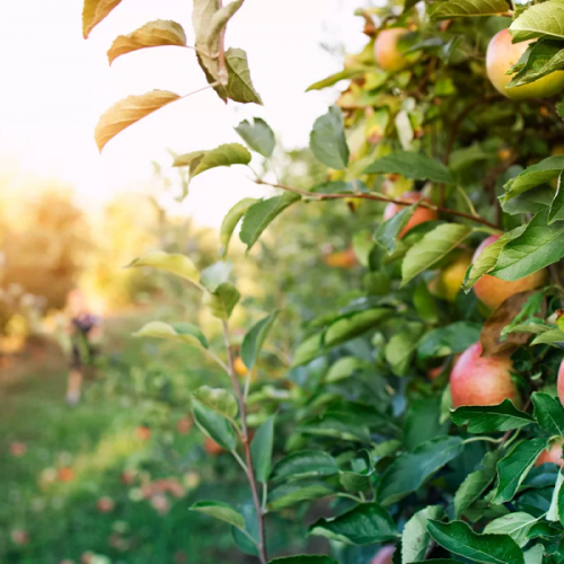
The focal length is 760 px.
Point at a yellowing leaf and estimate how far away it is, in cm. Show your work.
Pixel: (130, 113)
Edges: (95, 134), (174, 93)
Size in pixels = √((174 − 95)² + (134 − 93)²) = 89 px
Physical size ≈ 6.7 cm
Distance from the camera = focal length × physical size ÷ size in pixels = 760 × 6.7 ÷ 89 = 57.2 cm
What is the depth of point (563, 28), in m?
0.477
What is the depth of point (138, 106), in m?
0.575
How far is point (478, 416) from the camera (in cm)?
53.4
